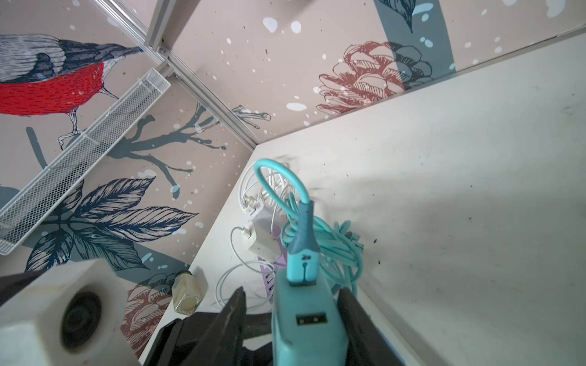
Q: Tell me the distance between the white plug at (259, 241) and the spot at pixel (235, 225). Answer in inches.
A: roughly 10 inches
Q: Say how far the spot at pixel (382, 190) is from the spot at pixel (187, 121). Answer in inches.
A: roughly 25 inches
Q: what is distance of the white plug at (259, 241) to the camera
Answer in inches.
A: roughly 12 inches
